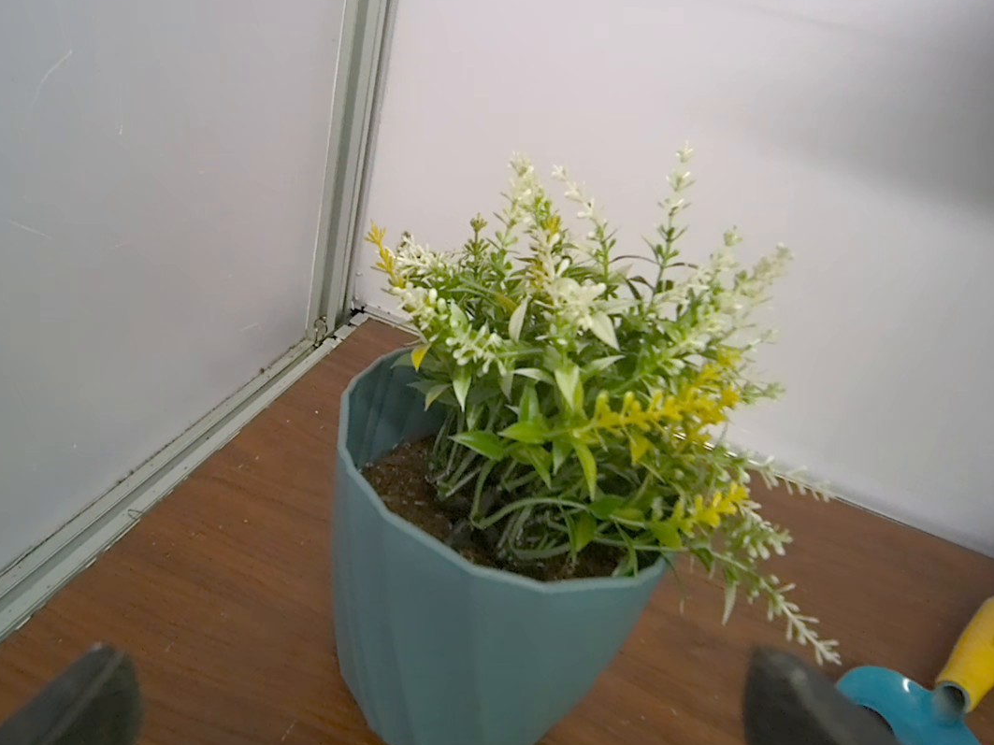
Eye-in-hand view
> how far forward must the claw go to be level with the plant
10.0 cm
> What's the sideways correction so the jaws line up with the trowel?
23.3 cm right
> Along the gripper's axis, how far is the trowel ahead of the jaws?
11.5 cm
> camera view, up or down, to get the fingers pointed at the trowel
Down
> Align with the plant: left or right?
Right
